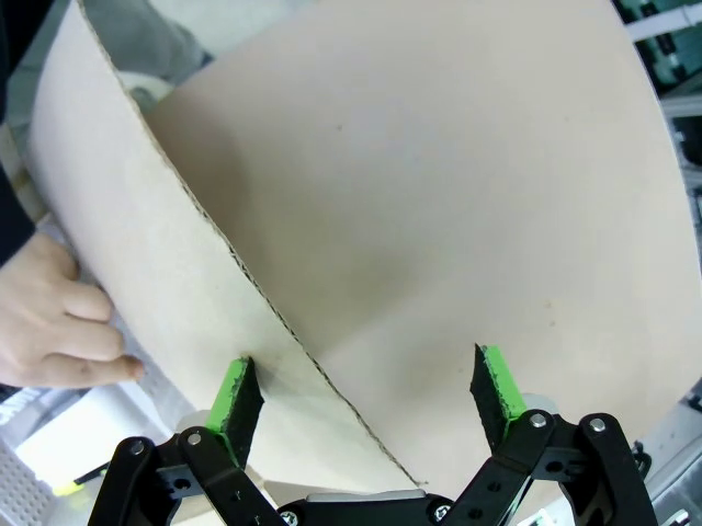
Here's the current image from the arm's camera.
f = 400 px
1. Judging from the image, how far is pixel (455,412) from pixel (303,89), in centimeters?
30.4 centimeters or so.
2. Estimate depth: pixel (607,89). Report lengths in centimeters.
It's 28.3 centimeters away.
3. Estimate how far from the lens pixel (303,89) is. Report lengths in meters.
0.267 meters from the camera.
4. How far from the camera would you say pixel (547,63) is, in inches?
I'd say 10.8 inches.
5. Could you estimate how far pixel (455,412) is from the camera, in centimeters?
That's 34.5 centimeters.
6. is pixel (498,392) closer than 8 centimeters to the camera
no
